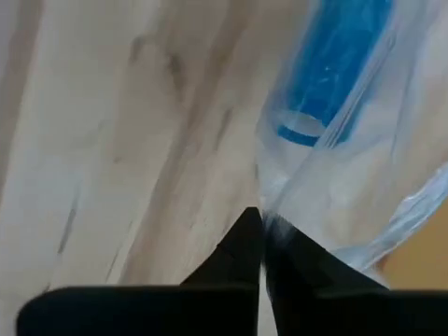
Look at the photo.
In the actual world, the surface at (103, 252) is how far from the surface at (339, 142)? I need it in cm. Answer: I'd say 21.6 cm.
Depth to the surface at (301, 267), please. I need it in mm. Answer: Around 66 mm.
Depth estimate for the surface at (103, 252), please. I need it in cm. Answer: 23.1 cm or so.
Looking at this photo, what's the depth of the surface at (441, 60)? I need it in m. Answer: 0.255 m.
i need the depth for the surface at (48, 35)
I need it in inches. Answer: The depth is 6.3 in.
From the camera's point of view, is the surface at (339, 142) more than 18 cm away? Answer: Yep.
